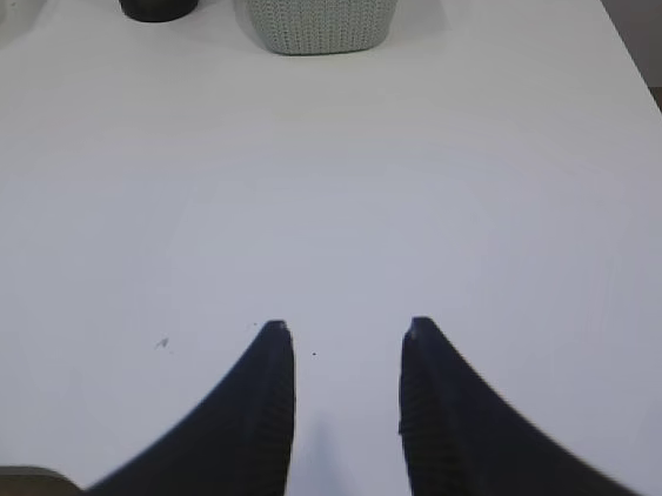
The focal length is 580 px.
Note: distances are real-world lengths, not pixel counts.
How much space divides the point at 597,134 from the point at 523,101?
2.67 inches

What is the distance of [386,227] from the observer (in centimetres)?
42.1

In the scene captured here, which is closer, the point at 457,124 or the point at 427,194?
the point at 427,194

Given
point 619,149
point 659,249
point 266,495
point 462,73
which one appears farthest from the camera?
point 462,73

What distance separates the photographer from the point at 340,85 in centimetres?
51.6

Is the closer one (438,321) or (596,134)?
(438,321)

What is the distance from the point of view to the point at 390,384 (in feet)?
1.157

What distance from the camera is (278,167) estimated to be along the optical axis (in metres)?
0.459

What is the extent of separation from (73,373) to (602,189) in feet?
1.279

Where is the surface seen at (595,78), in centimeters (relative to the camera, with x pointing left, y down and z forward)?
(-24.1, -15.4, 51.3)

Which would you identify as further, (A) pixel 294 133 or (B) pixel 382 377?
(A) pixel 294 133

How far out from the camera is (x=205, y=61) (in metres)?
0.539

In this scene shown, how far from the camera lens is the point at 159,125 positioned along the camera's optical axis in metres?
0.489

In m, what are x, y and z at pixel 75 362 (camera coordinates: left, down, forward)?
(0.156, 0.070, 0.367)

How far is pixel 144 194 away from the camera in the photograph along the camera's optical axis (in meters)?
0.444

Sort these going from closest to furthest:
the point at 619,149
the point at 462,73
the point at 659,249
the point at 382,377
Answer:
the point at 382,377 → the point at 659,249 → the point at 619,149 → the point at 462,73

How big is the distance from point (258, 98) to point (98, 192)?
0.156 metres

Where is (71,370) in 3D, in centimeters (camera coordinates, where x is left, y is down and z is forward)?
(15.7, 7.4, 36.4)

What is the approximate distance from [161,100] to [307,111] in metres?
0.129

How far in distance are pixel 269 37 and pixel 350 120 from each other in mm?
118

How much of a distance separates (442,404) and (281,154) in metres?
0.398

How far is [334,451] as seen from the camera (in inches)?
13.07

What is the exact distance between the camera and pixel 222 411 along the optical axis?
8.5 centimetres
